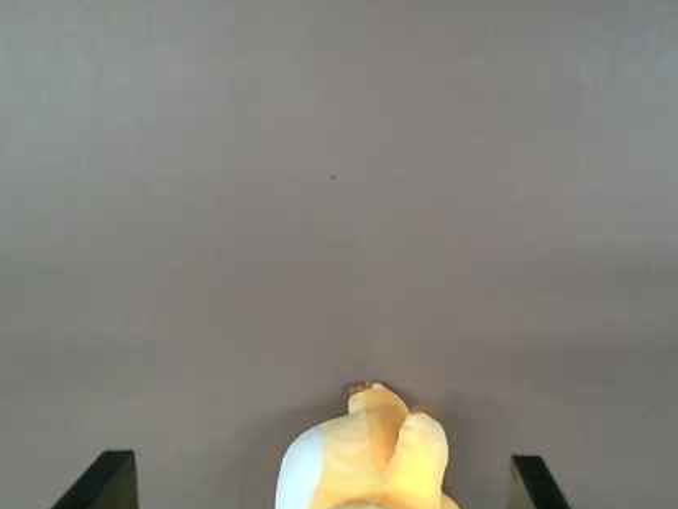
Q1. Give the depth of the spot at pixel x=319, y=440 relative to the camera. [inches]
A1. 19.3 in

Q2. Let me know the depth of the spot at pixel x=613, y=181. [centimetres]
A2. 52.0 cm

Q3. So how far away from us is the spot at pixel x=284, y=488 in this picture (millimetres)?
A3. 499 mm

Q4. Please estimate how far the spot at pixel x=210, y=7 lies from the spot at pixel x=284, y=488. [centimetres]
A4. 38.0 cm

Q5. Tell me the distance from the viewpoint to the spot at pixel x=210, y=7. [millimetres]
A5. 524 mm

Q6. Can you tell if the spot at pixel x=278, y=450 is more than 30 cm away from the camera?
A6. yes

